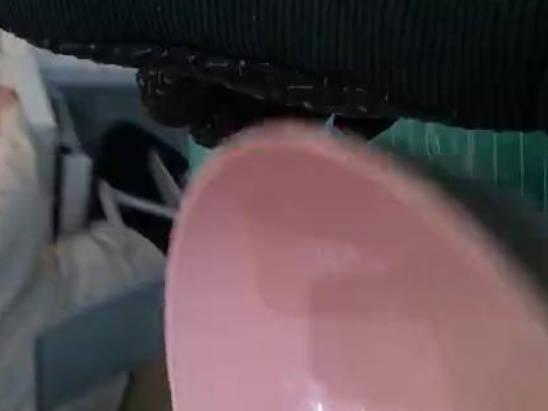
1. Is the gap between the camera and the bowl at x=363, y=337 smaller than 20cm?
Yes
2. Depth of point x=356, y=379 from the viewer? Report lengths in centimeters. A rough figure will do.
17cm
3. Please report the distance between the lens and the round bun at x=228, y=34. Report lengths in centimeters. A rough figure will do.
No round bun in this image
